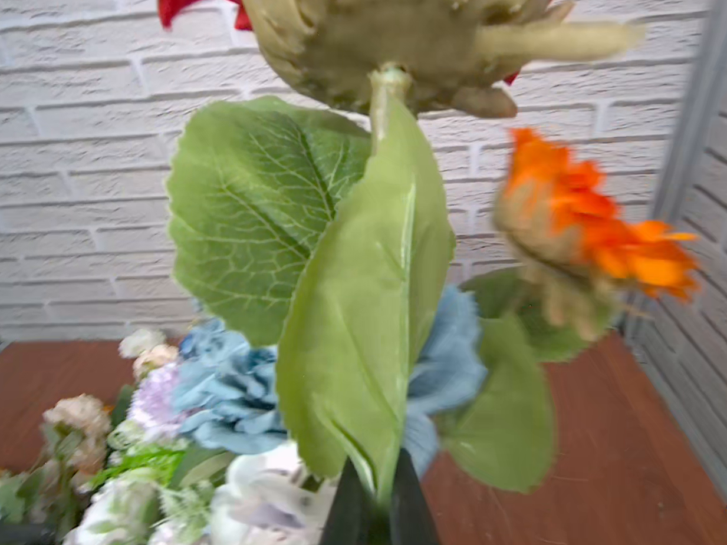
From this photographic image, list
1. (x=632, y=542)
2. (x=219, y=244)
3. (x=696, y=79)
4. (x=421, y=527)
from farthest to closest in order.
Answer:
(x=696, y=79) > (x=632, y=542) > (x=219, y=244) > (x=421, y=527)

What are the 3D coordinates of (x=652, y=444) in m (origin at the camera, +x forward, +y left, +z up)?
(0.508, -0.370, -0.204)

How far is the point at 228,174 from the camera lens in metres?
0.106

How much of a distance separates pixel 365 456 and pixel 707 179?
0.637m

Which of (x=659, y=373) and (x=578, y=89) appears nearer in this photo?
(x=578, y=89)

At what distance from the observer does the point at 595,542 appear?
43.6 centimetres

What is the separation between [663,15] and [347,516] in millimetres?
622

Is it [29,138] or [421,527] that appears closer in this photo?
[421,527]

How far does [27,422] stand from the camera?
637mm

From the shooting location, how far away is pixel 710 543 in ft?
1.386

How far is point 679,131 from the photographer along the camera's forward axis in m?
0.513

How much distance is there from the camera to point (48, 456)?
505mm

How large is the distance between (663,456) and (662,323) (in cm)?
21.3

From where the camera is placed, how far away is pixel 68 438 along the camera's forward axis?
510 millimetres

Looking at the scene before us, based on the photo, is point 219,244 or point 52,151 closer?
point 219,244

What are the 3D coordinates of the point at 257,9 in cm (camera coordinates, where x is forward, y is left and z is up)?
(8.7, 2.4, 5.6)

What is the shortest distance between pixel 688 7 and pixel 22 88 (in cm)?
87.2

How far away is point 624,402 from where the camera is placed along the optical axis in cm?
55.7

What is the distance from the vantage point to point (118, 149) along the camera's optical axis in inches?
23.36

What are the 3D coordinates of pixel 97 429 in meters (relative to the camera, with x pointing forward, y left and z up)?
(0.523, 0.332, -0.183)

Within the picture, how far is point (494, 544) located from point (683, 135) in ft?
1.749

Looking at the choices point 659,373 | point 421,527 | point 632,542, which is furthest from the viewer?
point 659,373

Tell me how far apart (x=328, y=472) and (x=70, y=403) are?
569mm
